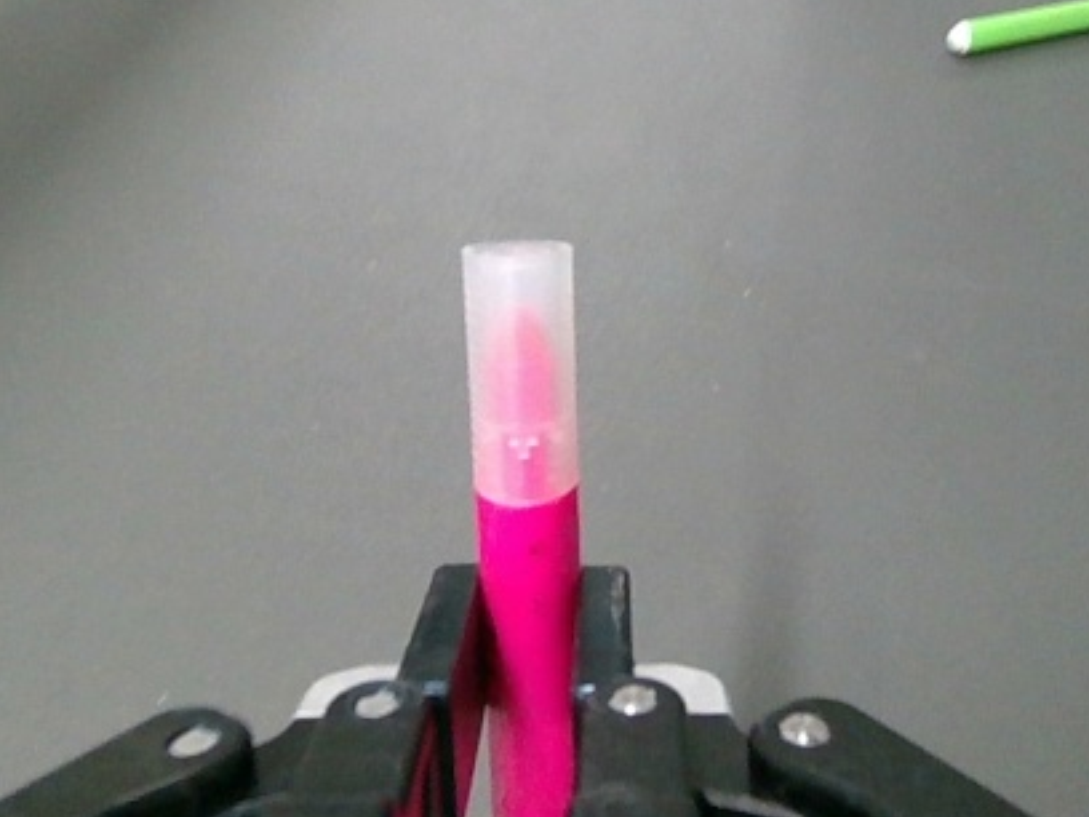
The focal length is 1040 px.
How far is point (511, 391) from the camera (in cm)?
14.0
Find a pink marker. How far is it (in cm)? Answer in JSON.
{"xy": [529, 543], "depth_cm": 14.0}
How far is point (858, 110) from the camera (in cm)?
50.8
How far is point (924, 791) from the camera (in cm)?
10.1
